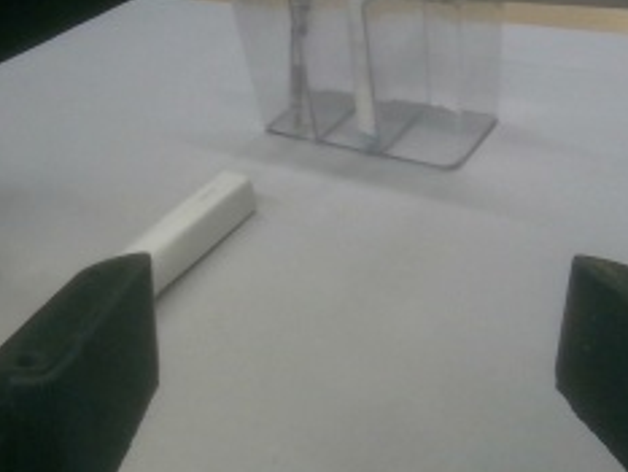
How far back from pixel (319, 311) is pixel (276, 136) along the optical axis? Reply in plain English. Roughly 4.7 inches.
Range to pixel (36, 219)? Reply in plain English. 12.8 inches.
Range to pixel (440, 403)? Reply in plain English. 7.6 inches or so.
